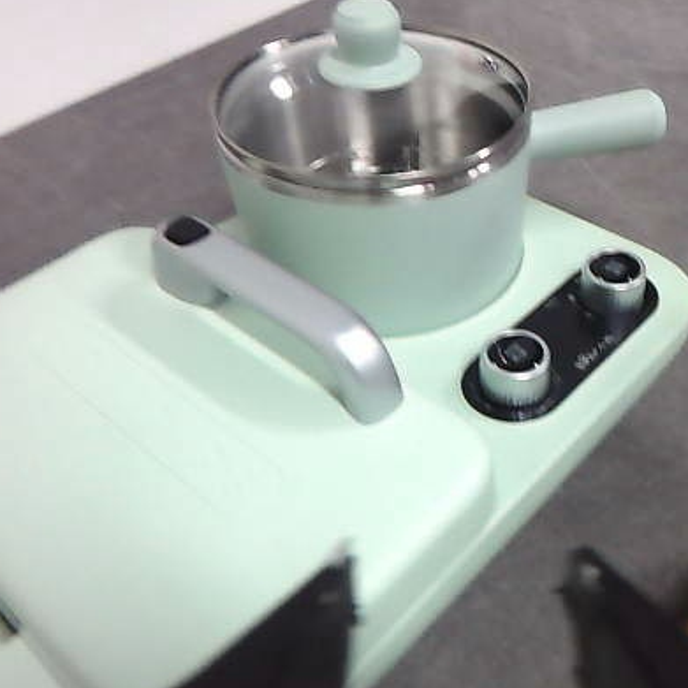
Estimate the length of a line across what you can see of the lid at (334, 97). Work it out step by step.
Real span: about 15.2 cm
Edges: (215, 97), (526, 97)
Span in pixels = 526 - 215 = 311 px
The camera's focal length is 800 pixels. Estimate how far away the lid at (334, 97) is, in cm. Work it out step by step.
Depth = focal length * real span / span in pixels = 800 * 15.2 / 311 = 39.1 cm
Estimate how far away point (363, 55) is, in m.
0.367
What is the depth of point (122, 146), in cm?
64.5
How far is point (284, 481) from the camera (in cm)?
31.2
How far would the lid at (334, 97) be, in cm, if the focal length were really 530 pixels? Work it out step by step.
Depth = focal length * real span / span in pixels = 530 * 15.2 / 311 = 25.9 cm
